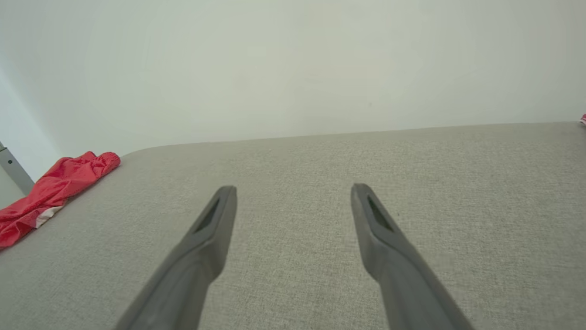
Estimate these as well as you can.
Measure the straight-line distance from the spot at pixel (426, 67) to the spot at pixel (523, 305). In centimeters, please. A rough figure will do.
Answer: They're about 44 cm apart.
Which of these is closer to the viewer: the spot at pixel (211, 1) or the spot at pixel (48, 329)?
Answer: The spot at pixel (48, 329) is closer to the camera.
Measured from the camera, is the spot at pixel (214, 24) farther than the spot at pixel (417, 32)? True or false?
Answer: True
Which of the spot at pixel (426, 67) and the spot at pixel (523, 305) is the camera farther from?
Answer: It's the spot at pixel (426, 67).
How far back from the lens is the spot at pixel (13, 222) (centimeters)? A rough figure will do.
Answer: That's 40 cm.
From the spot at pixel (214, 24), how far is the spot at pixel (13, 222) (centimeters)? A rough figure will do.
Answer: Around 49 cm, point to point.
